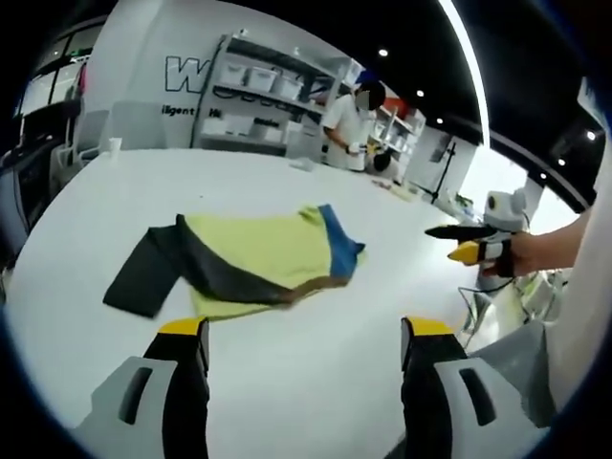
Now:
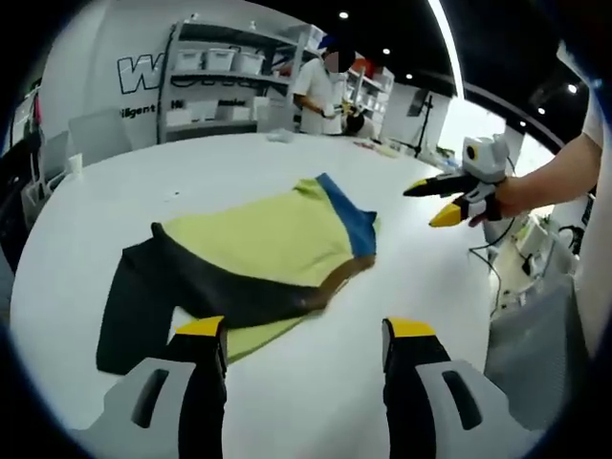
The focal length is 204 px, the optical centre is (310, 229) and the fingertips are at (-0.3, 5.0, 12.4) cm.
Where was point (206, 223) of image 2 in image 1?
[220, 225]
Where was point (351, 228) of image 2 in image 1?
[336, 253]
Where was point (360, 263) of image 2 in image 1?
[334, 281]
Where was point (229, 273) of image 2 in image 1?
[228, 264]
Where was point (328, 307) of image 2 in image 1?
[295, 305]
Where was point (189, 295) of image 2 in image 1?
[193, 270]
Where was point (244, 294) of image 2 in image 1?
[234, 279]
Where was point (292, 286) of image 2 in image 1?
[272, 283]
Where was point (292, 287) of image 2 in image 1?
[271, 284]
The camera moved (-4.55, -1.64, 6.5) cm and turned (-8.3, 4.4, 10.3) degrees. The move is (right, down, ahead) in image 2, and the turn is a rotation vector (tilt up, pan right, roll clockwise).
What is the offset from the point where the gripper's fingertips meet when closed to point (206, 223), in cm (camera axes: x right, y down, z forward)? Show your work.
Match in image 1: (220, 225)
Lens distortion: too large to triangulate
Depth by eye ≈ 28.2 cm
Right of the camera ≈ -15.9 cm
Down from the camera ≈ -0.9 cm
Offset = (right, down, depth) - fingertips = (-15.9, -0.9, 28.2) - (-0.3, 5.0, 12.4) = (-15.6, -5.9, 15.8) cm
Is that point where the fingertips would close? no
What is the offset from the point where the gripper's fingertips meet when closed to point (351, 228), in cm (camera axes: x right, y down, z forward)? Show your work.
Match in image 1: (336, 253)
Lens distortion: small
Corrected for the turn = (336, 253) rotated by (8.3, -4.4, -10.3) degrees = (321, 220)
Disparity in x = 321 - 351 = -30 px
Pixels from centre = 321 - 310 = 11 px
Depth = (focal length × move right - pixels from centre × move ahead) / disparity = (204 × (-4.55) - 11 × 6.5) / (-30) = (-928.2 - 71.5) / (-30) = -999.7 / (-30) = 33.3 cm
Right of the camera = (x - centre x) × depth / focal length = (351 - 310) × 33.3 / 204 = 6.7 cm
Down from the camera = (y - centre y) × depth / focal length = (228 - 229) × 33.3 / 204 = -0.2 cm
Offset = (right, down, depth) - fingertips = (6.7, -0.2, 33.3) - (-0.3, 5.0, 12.4) = (7.0, -5.2, 20.9) cm
Is that point where the fingertips would close? no
